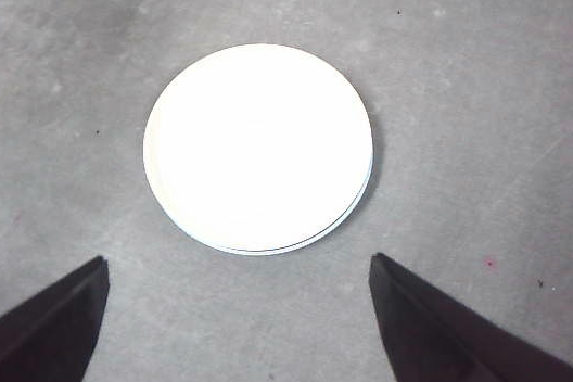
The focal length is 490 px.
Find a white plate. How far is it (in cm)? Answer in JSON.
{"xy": [258, 147], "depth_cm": 46.0}
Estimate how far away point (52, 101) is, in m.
0.52
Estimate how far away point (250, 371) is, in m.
0.37
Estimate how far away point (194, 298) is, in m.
0.40
